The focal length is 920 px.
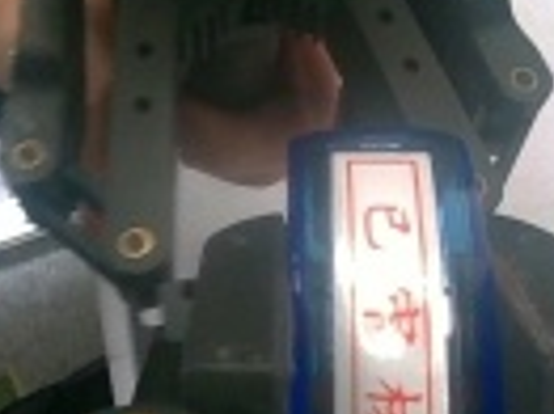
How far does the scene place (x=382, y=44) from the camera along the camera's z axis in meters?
0.155

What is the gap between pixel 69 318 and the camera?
127.5 cm

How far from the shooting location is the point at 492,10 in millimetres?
156

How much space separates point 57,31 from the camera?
15.1 cm

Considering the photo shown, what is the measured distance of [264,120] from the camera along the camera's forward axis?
207 mm

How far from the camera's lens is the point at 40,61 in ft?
0.486

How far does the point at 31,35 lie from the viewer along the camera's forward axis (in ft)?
0.492

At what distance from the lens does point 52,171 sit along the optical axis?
143mm
